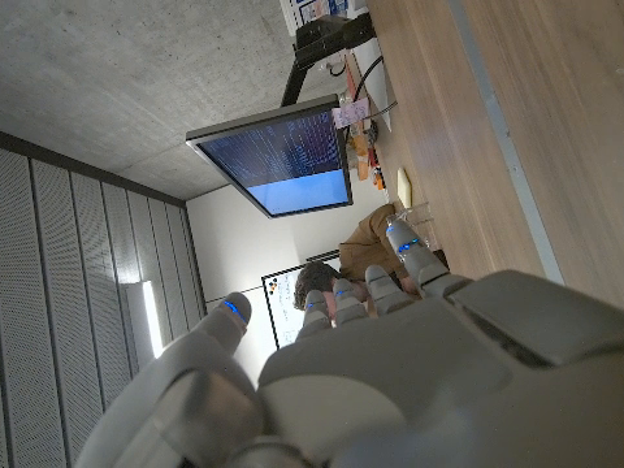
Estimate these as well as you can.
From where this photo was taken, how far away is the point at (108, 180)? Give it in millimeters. 1755 mm.
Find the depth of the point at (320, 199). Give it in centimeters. 114.5 cm.
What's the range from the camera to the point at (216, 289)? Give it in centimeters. 240.9 cm.
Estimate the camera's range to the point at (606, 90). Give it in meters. 0.157 m.
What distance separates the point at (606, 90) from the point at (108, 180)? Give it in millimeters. 2167 mm.
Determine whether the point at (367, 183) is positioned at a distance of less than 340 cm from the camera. Yep.
